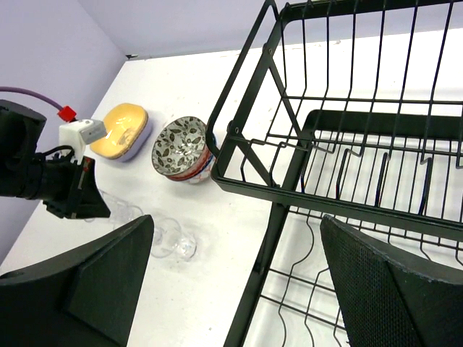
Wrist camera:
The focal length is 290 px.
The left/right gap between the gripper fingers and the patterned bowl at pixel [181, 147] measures 10.5 centimetres left.
